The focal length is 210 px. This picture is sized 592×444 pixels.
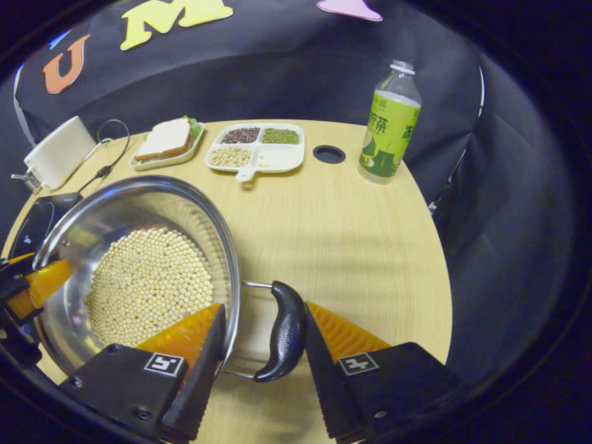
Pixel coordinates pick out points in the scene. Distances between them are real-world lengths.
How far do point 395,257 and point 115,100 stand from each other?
0.866 meters

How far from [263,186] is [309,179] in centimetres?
6.9

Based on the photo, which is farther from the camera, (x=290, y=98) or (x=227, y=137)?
(x=290, y=98)

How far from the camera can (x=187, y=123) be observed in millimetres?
356

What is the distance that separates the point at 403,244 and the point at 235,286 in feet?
0.701

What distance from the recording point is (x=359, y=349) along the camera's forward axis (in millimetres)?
81

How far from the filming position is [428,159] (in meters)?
0.596

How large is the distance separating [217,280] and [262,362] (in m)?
0.101

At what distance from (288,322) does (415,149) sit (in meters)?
0.704

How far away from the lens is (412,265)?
8.74 inches

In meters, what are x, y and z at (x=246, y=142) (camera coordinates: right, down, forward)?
(-0.084, -0.161, 0.342)

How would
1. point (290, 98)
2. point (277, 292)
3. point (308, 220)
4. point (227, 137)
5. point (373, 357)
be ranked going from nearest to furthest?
point (373, 357) < point (277, 292) < point (308, 220) < point (227, 137) < point (290, 98)

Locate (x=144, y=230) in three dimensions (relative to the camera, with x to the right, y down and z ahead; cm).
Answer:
(-18.6, 1.1, 20.9)

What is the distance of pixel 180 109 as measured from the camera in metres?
0.470

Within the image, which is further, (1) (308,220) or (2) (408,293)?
(1) (308,220)

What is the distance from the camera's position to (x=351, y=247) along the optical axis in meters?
0.235

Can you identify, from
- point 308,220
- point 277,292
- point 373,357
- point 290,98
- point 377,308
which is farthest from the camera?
point 290,98

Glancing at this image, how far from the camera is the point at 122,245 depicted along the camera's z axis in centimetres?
19.5

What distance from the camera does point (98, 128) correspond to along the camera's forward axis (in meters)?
0.425

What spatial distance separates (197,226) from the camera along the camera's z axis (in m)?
0.181

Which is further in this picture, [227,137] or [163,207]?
[227,137]

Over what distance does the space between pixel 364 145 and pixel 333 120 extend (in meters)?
0.340

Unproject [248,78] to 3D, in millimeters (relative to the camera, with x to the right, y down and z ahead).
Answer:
(-104, -438, 423)
